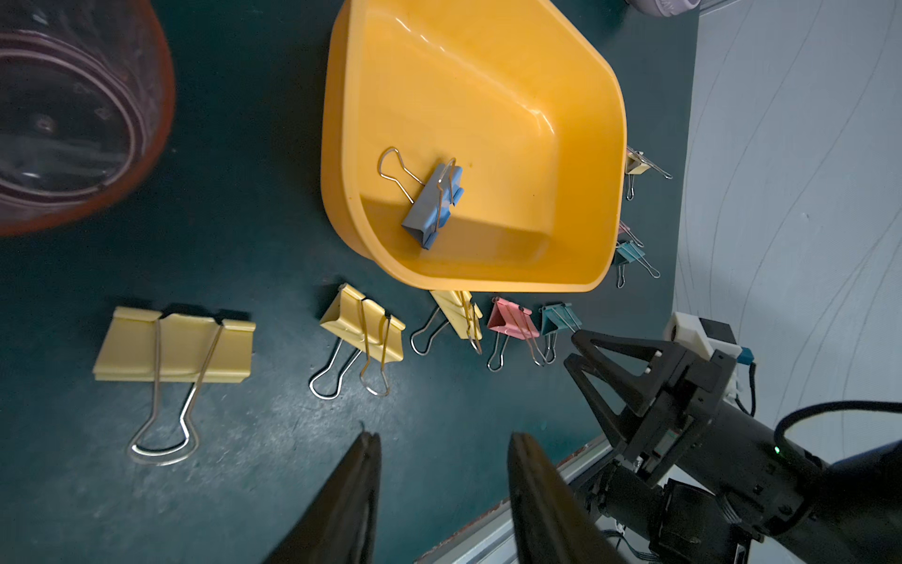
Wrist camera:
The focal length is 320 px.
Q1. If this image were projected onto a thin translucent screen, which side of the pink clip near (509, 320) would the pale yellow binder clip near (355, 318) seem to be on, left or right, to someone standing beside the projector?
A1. left

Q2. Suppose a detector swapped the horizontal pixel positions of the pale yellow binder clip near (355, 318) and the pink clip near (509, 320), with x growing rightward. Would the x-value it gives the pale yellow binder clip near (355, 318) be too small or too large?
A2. too large

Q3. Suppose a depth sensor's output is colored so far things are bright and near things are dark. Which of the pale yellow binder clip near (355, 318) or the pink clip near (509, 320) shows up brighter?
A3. the pink clip

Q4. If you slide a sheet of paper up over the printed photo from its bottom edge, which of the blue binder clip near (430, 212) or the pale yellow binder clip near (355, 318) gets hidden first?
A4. the pale yellow binder clip

